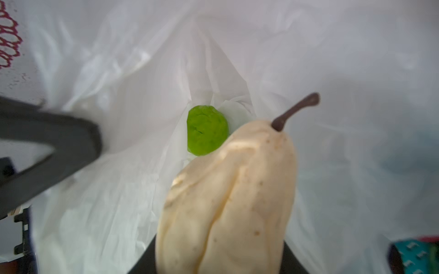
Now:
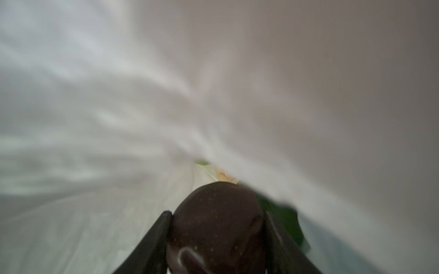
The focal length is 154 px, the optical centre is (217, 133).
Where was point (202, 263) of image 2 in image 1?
moved
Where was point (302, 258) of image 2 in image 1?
on the gripper
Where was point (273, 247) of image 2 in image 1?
on the gripper
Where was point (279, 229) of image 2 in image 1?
on the gripper
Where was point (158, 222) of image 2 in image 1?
on the gripper
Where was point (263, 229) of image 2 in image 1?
on the gripper
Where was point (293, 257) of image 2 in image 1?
on the gripper
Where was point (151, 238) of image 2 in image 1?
on the gripper
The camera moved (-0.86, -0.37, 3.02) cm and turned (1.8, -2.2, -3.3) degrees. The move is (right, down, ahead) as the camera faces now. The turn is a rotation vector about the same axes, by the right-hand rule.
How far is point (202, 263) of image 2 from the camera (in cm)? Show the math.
In image 1: it moved, so can't triangulate
Depth by eye ≈ 6.9 cm
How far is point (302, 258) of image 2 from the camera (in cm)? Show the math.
In image 1: it moves with the camera, so can't triangulate
Depth by eye ≈ 6.1 cm
